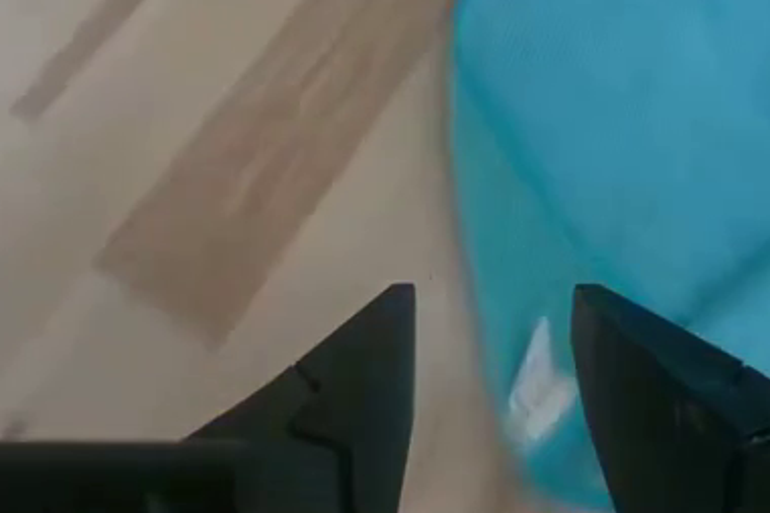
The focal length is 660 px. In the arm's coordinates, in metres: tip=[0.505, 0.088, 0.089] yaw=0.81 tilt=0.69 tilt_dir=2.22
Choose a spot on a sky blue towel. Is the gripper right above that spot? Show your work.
Sky blue towel: pixel (764, 82)
Going straight down, the gripper lands at: (425, 354)
Offset right in the picture ≈ 0.124 m
Offset up in the picture ≈ 0.099 m
Picture right, in the arm's axes = (cos(yaw), sin(yaw)) = (cos(0.81), sin(0.81)) = (0.689, 0.724)
Picture up, in the arm's axes = (-sin(yaw), cos(yaw)) = (-0.724, 0.689)
Move = offset right × picture right + offset up × picture up = 0.124 × (0.689, 0.724) + 0.099 × (-0.724, 0.689) = (0.014, 0.158) m
Target = tip + move = (0.505, 0.088) + (0.014, 0.158) = (0.519, 0.246) m
Length of the move = √(0.014² + 0.158²) = 0.159 m
Lined up (within 0.02 m)? 0.159 ≥ 0.02, so no
